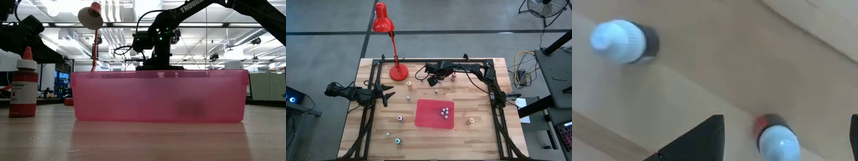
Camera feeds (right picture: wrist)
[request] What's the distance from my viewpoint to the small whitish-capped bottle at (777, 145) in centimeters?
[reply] 12.0
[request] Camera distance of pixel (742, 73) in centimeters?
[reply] 16.1
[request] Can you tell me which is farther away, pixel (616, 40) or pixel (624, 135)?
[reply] pixel (624, 135)
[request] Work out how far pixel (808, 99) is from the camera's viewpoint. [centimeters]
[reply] 16.0
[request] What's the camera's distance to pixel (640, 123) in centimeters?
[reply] 16.6
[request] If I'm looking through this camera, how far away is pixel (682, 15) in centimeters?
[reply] 15.9
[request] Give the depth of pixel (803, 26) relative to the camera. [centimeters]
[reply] 15.6
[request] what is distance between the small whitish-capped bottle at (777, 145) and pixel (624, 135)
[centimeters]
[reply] 8.8
